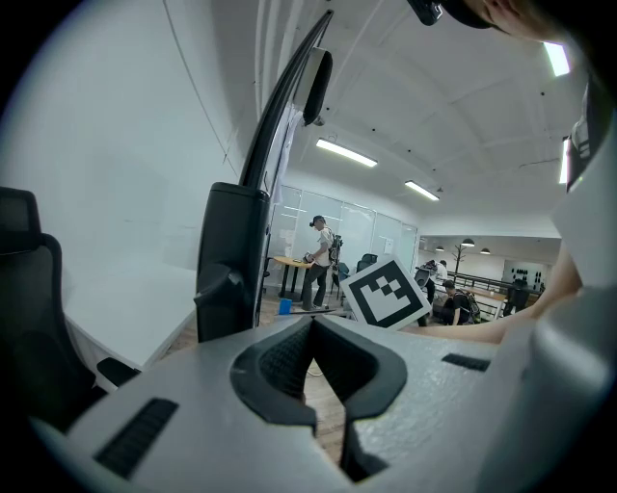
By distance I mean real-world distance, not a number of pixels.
The distance separating the spot at pixel (366, 169) and the spot at pixel (308, 196) is roughly 1.97m.
Between the spot at pixel (186, 174) and the spot at pixel (349, 164), the distance is 3.81m.
From the lens, the spot at pixel (349, 164) is about 3.67m away.
Between the spot at pixel (315, 114) and the spot at pixel (308, 196), the nearer to the camera turns out to be the spot at pixel (315, 114).
